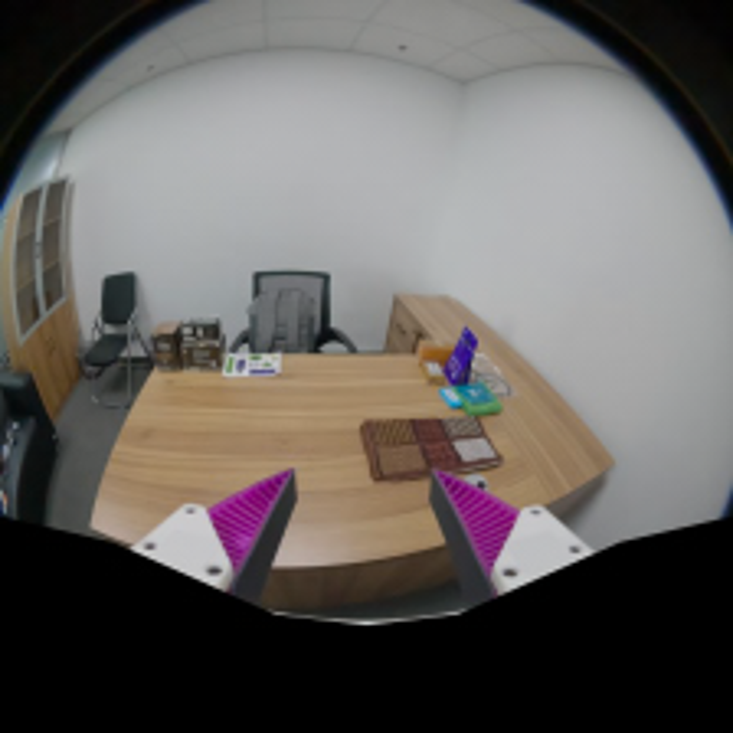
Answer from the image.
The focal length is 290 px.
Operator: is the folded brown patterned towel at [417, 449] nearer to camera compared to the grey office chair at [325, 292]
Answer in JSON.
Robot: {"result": true}
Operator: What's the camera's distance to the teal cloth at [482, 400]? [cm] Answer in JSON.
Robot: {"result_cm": 87.7}
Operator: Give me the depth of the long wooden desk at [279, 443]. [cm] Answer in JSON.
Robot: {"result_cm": 65.6}
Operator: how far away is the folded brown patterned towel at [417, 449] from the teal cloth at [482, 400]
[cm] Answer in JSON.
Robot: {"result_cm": 33.8}
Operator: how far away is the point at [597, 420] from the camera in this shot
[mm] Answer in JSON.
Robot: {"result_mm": 861}
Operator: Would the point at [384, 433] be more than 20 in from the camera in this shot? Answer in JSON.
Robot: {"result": true}
